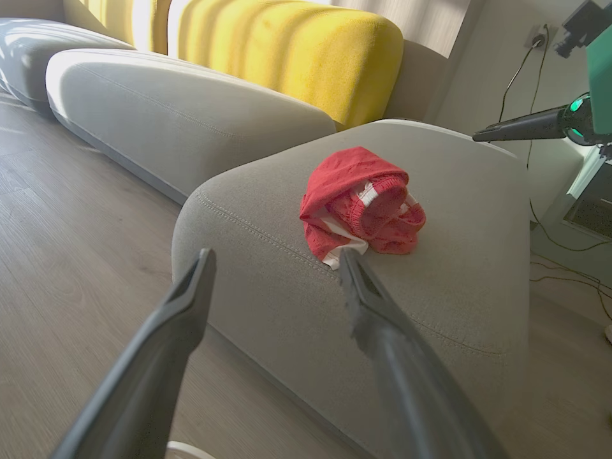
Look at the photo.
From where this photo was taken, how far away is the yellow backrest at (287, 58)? 1.172 metres
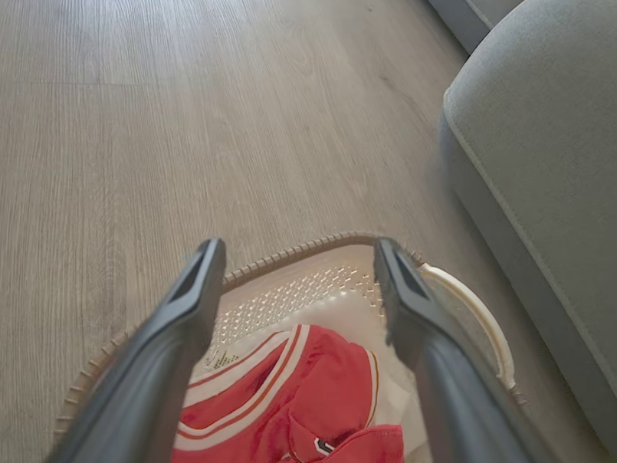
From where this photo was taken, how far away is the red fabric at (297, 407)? 0.292 metres
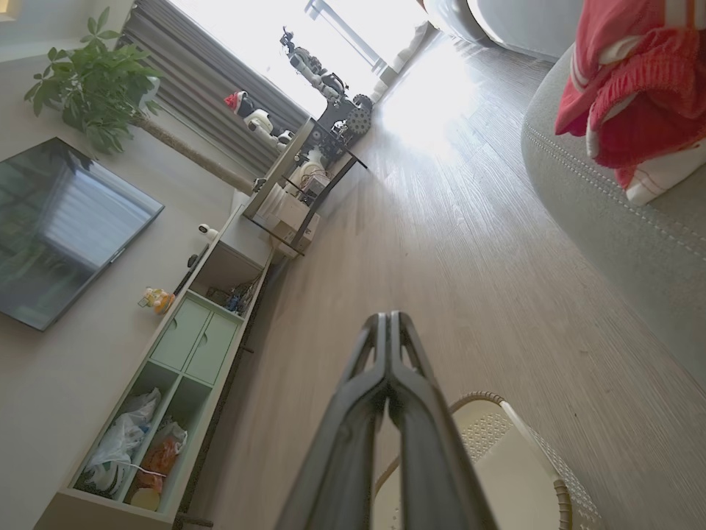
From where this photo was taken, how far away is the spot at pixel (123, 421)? 1.453 metres
